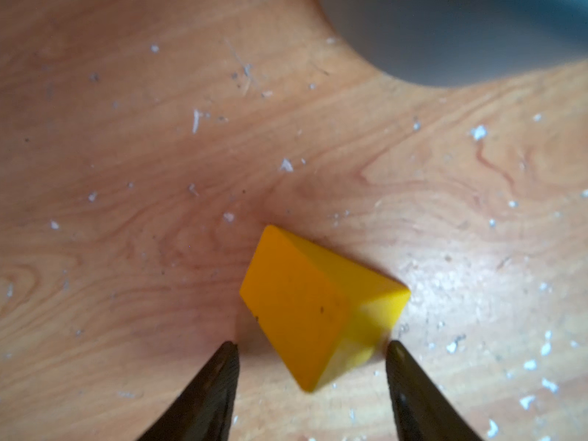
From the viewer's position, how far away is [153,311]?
10.0 cm

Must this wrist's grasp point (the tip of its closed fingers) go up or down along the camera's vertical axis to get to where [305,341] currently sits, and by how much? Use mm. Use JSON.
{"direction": "up", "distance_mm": 16}

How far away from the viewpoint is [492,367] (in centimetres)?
9.5

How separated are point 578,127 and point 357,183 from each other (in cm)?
7.4

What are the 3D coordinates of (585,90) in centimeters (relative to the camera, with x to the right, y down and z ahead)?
(9.3, -3.9, 7.1)

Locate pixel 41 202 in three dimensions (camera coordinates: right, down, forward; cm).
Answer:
(-8.9, -0.6, 9.4)

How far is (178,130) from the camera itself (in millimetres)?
84

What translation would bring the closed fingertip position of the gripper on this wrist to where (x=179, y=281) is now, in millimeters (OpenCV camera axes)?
(-49, -27, 0)

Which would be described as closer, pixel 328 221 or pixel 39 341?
pixel 328 221

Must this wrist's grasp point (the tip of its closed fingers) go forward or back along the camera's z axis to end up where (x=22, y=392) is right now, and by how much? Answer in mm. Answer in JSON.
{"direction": "forward", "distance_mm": 17}

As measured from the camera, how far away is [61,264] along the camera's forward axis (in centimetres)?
9.8

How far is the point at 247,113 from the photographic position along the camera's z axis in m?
0.081

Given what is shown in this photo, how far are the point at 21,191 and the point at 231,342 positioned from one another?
0.090 metres

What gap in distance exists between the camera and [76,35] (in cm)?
8.0

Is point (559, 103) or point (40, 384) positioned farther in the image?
point (40, 384)

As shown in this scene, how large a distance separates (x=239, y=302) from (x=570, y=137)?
0.126 meters

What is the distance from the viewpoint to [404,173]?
0.081 m

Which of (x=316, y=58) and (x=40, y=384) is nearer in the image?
(x=316, y=58)

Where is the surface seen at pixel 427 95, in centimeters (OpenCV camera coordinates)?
(4.3, -3.7, 7.5)

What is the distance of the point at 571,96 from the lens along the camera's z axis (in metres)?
0.072

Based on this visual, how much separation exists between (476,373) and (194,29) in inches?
6.11

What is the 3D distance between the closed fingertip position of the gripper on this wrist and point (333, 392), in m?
0.022

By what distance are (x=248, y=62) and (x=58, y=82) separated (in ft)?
0.204

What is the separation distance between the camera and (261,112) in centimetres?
8.1
